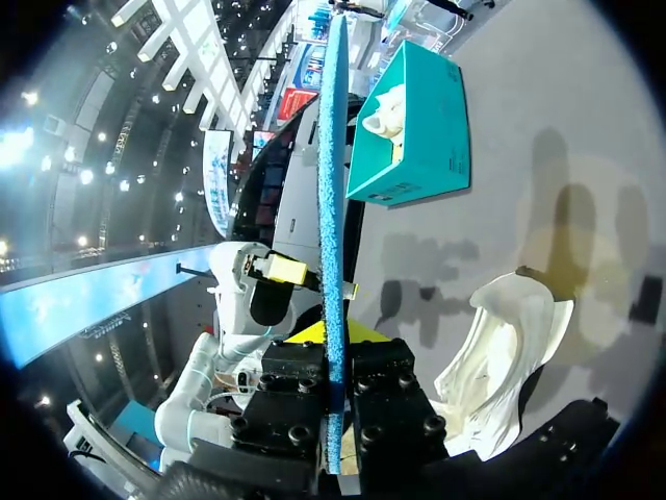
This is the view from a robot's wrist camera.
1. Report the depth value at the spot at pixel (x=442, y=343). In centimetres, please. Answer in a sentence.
The spot at pixel (x=442, y=343) appears at a camera distance of 33 centimetres.
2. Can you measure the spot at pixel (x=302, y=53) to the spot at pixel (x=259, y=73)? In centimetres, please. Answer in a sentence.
From the spot at pixel (x=302, y=53) to the spot at pixel (x=259, y=73) it is 165 centimetres.
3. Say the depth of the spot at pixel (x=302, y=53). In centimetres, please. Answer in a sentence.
The distance from the camera to the spot at pixel (x=302, y=53) is 532 centimetres.
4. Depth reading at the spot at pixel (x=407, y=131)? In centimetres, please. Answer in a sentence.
The distance between the camera and the spot at pixel (x=407, y=131) comes out to 29 centimetres.
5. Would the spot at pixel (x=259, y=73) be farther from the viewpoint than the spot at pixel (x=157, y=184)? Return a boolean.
True
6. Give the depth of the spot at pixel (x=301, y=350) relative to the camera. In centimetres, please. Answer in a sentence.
Measured from the camera, the spot at pixel (x=301, y=350) is 8 centimetres away.
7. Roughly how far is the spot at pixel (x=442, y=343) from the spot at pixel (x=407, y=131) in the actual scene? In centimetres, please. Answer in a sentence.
The 3D distance between the spot at pixel (x=442, y=343) and the spot at pixel (x=407, y=131) comes to 36 centimetres.
